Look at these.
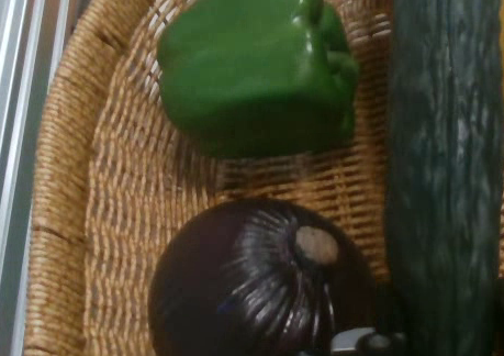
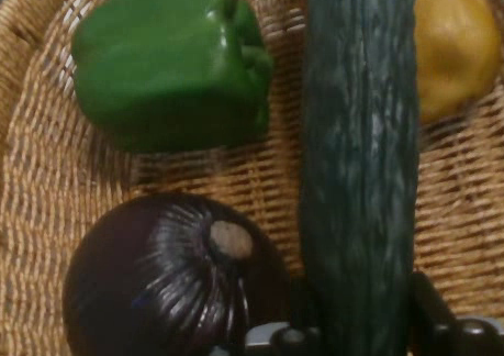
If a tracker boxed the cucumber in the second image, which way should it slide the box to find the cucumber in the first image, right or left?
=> Right
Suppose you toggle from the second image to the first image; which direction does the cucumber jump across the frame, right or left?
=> Right
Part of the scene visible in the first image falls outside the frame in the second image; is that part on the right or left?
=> Left
